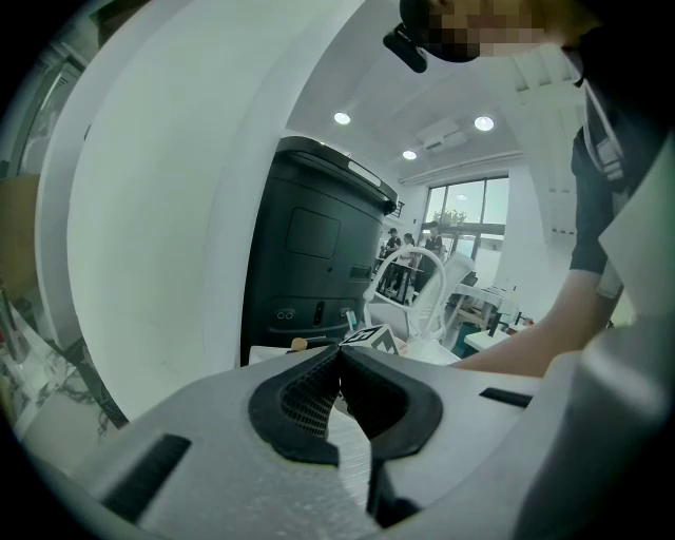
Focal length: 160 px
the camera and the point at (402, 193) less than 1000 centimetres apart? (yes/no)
yes
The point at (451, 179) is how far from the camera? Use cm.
approx. 458.9 centimetres
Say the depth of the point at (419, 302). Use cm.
approx. 70.4 centimetres
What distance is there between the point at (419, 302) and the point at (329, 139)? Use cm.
approx. 617.9 centimetres
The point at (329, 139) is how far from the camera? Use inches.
approx. 184.6 inches
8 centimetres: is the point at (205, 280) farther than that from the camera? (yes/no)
yes
